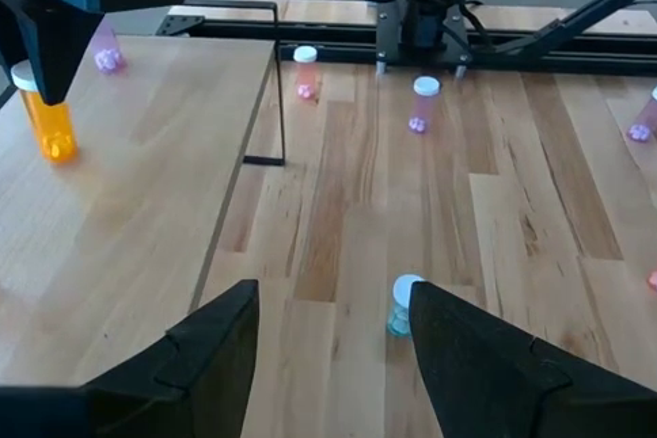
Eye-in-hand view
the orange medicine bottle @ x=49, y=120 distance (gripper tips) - 0.262 meters
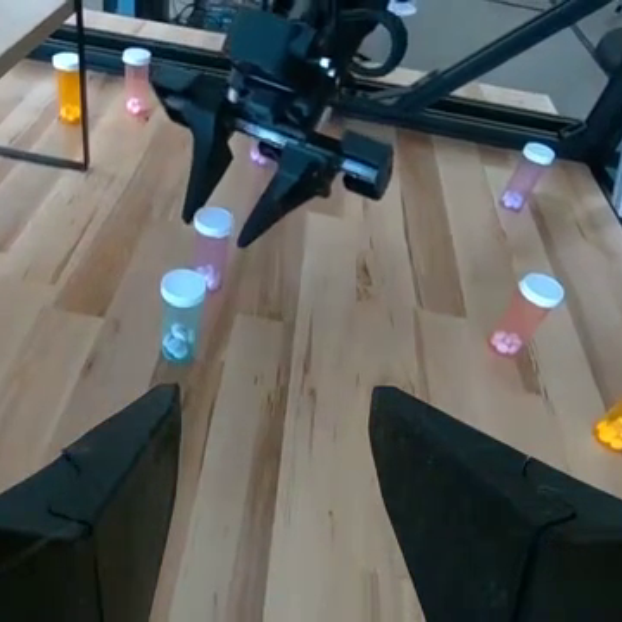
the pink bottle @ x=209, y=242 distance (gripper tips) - 0.282 meters
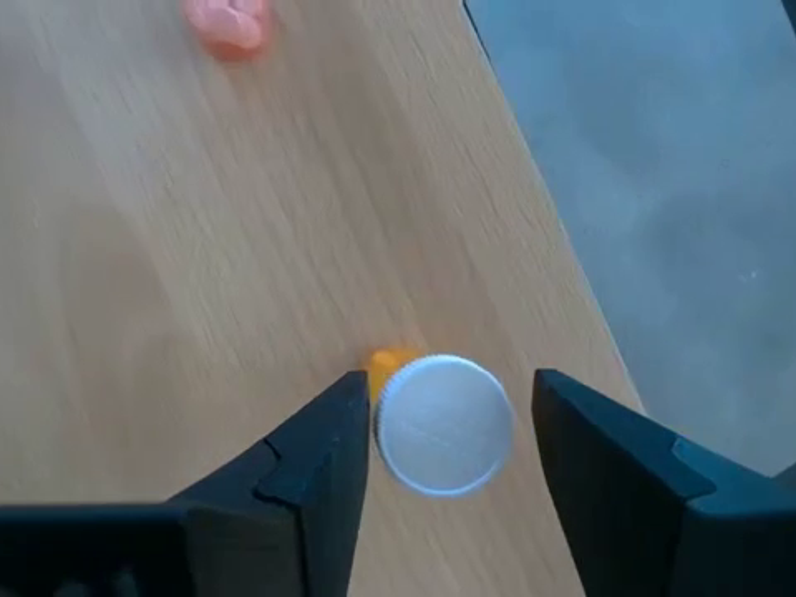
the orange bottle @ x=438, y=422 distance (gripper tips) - 0.013 meters
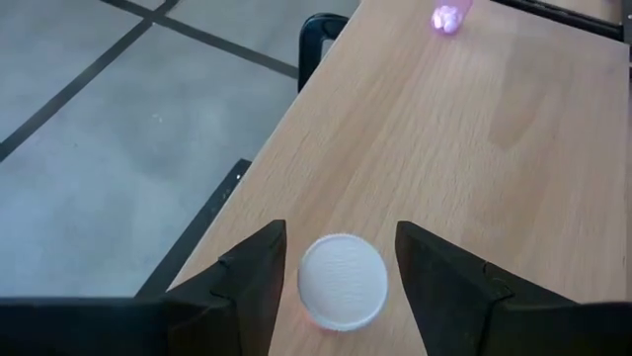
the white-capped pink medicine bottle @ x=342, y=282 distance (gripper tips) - 0.024 meters
